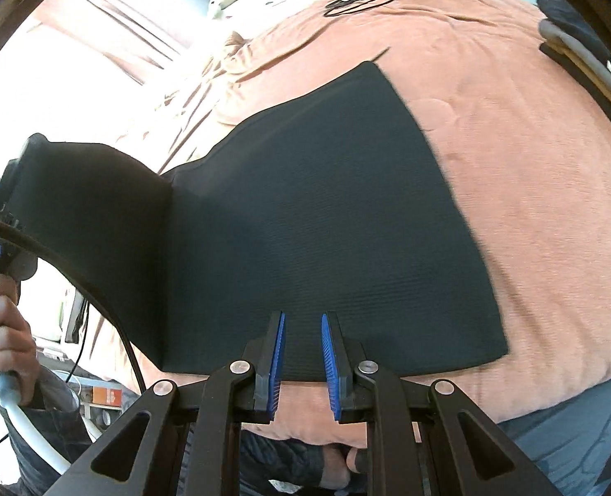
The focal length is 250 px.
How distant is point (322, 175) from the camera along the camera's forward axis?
0.20 metres

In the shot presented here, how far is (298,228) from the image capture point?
20.1 cm

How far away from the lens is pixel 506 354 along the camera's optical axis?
4.04 inches

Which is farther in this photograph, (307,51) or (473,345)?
(307,51)

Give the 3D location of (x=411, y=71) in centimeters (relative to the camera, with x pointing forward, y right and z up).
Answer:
(22.7, 12.0, 20.1)

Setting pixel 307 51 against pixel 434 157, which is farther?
pixel 307 51

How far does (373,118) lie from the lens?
203 millimetres

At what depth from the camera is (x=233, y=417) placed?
0.06 meters

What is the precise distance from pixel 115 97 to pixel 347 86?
5.975 feet

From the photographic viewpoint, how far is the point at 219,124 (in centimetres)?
44.8

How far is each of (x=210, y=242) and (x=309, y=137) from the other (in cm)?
13.8

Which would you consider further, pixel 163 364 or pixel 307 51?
pixel 307 51

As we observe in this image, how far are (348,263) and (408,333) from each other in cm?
6.1

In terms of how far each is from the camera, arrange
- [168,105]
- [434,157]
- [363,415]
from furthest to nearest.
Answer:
[168,105]
[434,157]
[363,415]

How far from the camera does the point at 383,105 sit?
0.669ft

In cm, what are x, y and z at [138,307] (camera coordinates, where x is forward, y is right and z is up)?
(22.1, -17.0, -5.9)

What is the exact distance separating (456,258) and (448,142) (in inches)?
3.87

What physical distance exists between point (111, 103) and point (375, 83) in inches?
73.37

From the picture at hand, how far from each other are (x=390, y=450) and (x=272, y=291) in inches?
6.14

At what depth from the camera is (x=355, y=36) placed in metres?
0.33

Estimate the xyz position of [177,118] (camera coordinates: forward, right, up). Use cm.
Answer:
(62.0, -36.7, 37.7)

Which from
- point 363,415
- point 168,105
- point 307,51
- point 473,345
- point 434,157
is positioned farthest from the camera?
point 168,105

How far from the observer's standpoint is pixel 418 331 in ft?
0.45
